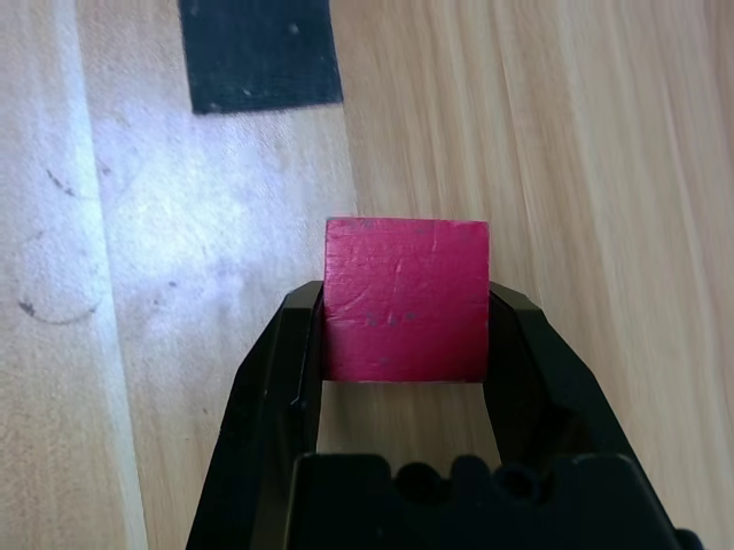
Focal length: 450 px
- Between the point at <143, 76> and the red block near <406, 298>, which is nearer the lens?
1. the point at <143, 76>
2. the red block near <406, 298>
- 2. the red block near <406, 298>
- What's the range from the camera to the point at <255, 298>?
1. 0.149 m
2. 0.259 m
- 1. 0.149 m
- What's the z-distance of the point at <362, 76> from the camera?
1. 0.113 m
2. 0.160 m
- 2. 0.160 m
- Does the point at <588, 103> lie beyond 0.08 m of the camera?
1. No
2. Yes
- 2. Yes
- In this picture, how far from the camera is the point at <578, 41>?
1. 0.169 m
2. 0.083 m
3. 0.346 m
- 1. 0.169 m
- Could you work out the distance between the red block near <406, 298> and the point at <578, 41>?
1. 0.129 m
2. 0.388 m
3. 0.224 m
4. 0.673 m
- 1. 0.129 m
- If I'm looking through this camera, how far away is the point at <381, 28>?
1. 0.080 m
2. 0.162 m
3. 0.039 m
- 2. 0.162 m
